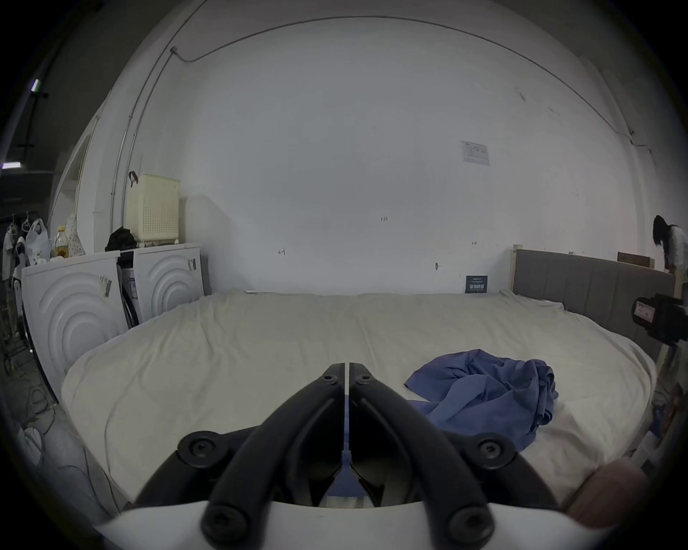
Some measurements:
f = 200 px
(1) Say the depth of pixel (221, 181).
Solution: 1220 mm
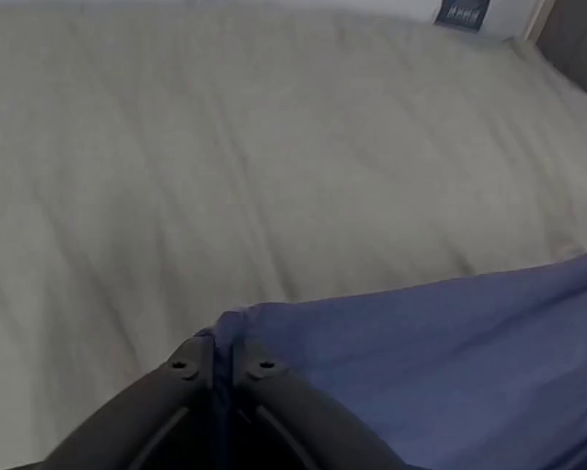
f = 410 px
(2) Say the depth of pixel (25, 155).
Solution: 414 mm
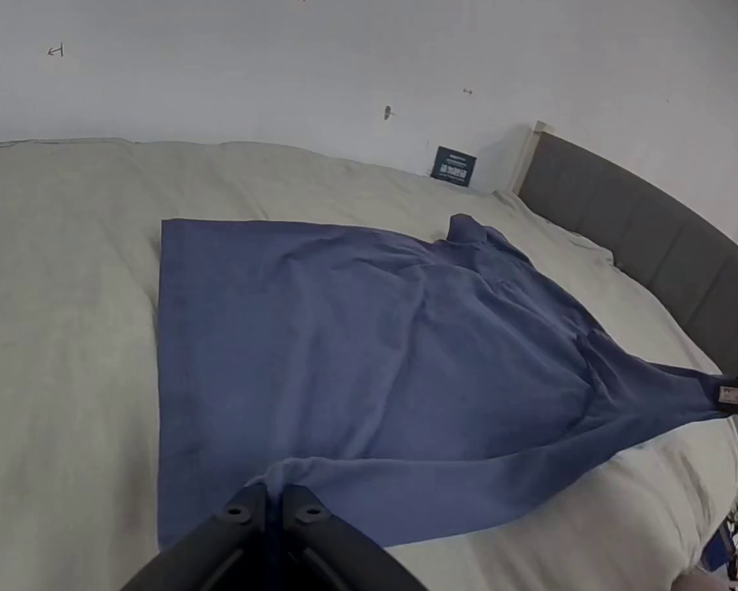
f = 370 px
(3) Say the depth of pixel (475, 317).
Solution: 417 mm
